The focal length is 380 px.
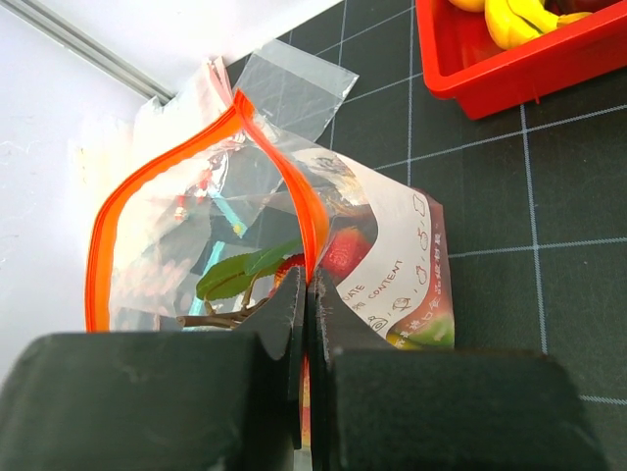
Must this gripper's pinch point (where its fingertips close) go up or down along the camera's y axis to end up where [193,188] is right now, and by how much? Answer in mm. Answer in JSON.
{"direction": "up", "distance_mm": 43}

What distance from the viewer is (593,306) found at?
267 millimetres

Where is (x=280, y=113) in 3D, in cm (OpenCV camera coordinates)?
(-5.0, -17.7, 56.0)

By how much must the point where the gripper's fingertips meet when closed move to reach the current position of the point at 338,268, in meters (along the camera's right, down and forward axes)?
(0.012, -0.005, 0.001)

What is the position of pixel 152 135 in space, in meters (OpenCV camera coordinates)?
(-0.307, -0.187, 0.720)

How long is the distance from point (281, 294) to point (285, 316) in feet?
0.054

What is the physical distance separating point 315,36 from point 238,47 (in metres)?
0.187

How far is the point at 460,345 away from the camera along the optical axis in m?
0.311

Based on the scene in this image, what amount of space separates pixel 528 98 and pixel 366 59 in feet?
0.736

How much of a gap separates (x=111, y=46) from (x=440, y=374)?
0.882m

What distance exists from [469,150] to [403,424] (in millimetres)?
370

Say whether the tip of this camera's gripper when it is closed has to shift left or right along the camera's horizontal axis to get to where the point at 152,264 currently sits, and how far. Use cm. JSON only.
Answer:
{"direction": "left", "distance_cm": 8.9}

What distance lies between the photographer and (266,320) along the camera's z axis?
0.301ft

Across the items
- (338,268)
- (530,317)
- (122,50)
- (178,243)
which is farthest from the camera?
(122,50)

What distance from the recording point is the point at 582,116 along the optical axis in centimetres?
31.1

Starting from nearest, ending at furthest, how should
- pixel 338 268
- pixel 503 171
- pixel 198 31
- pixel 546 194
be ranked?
1. pixel 338 268
2. pixel 546 194
3. pixel 503 171
4. pixel 198 31

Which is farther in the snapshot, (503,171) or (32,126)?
(32,126)

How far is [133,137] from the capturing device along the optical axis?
74.4 cm

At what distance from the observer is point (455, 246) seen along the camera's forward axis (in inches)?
13.41

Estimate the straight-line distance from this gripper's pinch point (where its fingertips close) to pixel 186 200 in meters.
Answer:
0.097

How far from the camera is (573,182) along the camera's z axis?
0.300 metres

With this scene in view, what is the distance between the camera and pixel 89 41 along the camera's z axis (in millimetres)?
712

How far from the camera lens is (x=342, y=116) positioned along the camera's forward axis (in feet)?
1.576

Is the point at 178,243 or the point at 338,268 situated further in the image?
the point at 178,243

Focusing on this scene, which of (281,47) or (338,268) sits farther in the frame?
(281,47)

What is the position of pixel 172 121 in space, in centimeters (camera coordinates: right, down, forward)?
(-26.9, -21.5, 72.2)
